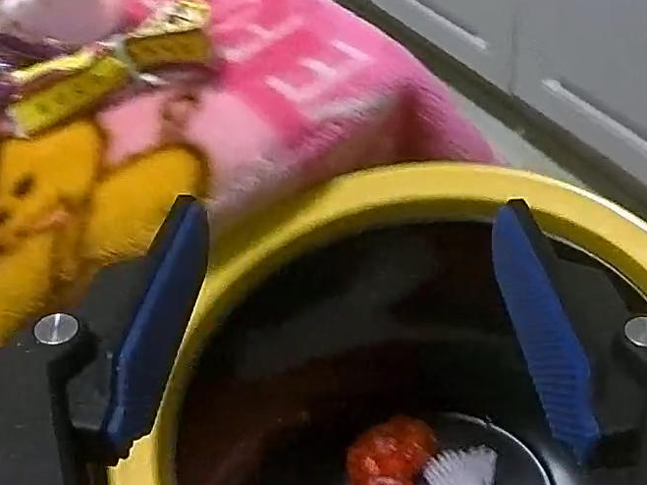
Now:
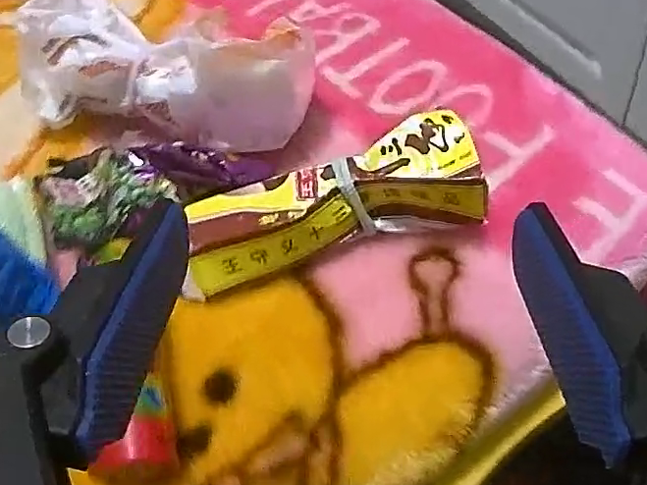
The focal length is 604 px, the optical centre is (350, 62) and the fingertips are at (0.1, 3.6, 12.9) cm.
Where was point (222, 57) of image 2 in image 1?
out of view
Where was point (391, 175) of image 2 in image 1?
[144, 36]
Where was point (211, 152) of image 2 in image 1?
[44, 43]
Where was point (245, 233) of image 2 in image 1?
[49, 82]
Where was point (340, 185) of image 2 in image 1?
[114, 48]
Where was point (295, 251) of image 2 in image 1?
[84, 95]
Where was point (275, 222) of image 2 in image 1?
[69, 73]
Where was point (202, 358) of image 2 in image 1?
[17, 170]
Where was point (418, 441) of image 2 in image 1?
[146, 215]
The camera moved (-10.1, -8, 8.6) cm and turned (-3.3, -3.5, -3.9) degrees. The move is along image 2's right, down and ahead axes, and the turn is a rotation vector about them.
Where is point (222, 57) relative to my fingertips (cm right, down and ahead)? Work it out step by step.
Match in image 1: out of view, so can't triangulate
Estimated depth ~ 23.6 cm
Right of the camera = (x - centre x) * depth / focal length = (222 - 350) * 23.6 / 604 = -5.0 cm
Down from the camera = (y - centre y) * depth / focal length = (57 - 62) * 23.6 / 604 = -0.2 cm
From the fingertips = (right, down, depth) - fingertips = (-5.0, -0.2, 23.6) - (0.1, 3.6, 12.9) = (-5.1, -3.8, 10.7) cm
If I closed now, would that point be between the fingertips? no
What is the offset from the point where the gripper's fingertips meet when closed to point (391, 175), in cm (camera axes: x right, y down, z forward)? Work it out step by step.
Match in image 1: (144, 36)
Lens distortion: small
Corrected for the turn = (144, 36) rotated by (3.3, 3.5, 3.9) degrees = (187, -11)
Disparity in x = 187 - 391 = -204 px
Pixels from centre = 187 - 350 = -163 px
Depth = (focal length * move right - pixels from centre * move ahead) / disparity = (604 * (-10.1) - (-163) * 8.6) / (-204) = (-6100.4 - (-1401.8)) / (-204) = -4698.6 / (-204) = 23.0 cm
Right of the camera = (x - centre x) * depth / focal length = (391 - 350) * 23.0 / 604 = 1.6 cm
Down from the camera = (y - centre y) * depth / focal length = (175 - 62) * 23.0 / 604 = 4.3 cm
From the fingertips = (right, down, depth) - fingertips = (1.6, 4.3, 23.0) - (0.1, 3.6, 12.9) = (1.5, 0.7, 10.1) cm
If I closed now, would that point be between the fingertips? no
